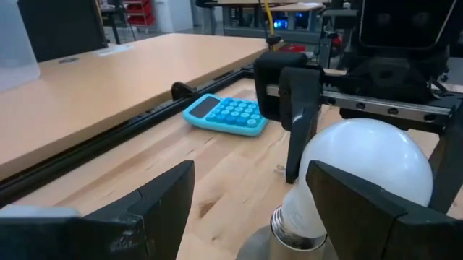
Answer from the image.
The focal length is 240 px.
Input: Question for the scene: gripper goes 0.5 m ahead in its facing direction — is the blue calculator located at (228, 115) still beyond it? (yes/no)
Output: No
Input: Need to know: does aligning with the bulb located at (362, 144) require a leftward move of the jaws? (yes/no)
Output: No
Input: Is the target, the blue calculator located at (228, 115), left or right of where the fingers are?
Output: Left
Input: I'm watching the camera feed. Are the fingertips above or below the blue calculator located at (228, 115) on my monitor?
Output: Below
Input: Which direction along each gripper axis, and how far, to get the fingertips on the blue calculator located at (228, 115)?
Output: Left: 0.019 m, down: 0.063 m, forward: 0.322 m
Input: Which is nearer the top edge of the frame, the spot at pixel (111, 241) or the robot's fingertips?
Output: The robot's fingertips
